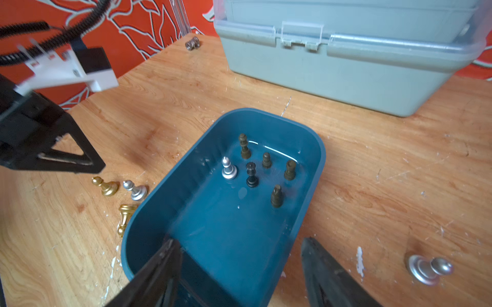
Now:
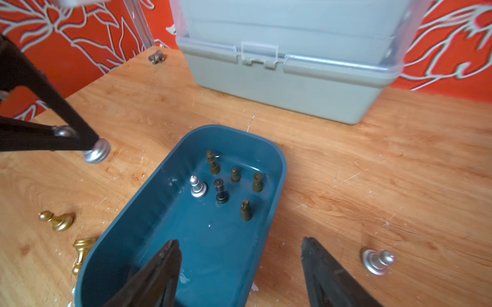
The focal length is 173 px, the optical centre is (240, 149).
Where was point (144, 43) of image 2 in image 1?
[182, 30]
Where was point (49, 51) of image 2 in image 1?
[101, 37]
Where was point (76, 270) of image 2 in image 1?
[120, 231]
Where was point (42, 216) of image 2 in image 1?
[94, 180]
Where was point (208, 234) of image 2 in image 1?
[237, 216]
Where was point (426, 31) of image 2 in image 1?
out of view
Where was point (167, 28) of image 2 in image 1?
[203, 15]
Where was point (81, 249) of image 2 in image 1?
[125, 213]
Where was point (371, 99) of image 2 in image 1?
[434, 86]
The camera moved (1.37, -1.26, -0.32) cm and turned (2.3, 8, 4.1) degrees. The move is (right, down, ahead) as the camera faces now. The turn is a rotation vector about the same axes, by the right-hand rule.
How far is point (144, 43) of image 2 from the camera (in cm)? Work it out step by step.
In image 1: (182, 30)
Lens distortion: small, but non-square pixels can throw off triangulation
Depth by eye: about 73.6 cm
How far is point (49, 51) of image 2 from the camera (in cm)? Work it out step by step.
In image 1: (101, 37)
Lens distortion: small, but non-square pixels can throw off triangulation
Depth by eye: about 51.0 cm
